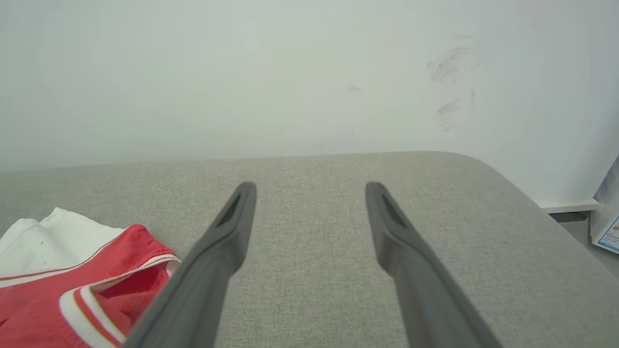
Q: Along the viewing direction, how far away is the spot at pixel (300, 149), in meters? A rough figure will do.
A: The depth is 0.64 meters.
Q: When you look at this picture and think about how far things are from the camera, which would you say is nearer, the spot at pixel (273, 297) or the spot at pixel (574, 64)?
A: The spot at pixel (273, 297) is nearer.
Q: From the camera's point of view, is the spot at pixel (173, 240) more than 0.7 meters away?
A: nope
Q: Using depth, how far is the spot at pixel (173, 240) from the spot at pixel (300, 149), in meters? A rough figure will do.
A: Approximately 0.39 meters.
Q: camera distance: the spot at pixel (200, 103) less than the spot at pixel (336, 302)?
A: nope
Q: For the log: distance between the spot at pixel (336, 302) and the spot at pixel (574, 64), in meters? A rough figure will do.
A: Looks like 0.73 meters.
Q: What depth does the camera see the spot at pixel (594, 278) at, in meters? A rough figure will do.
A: I'd say 0.25 meters.
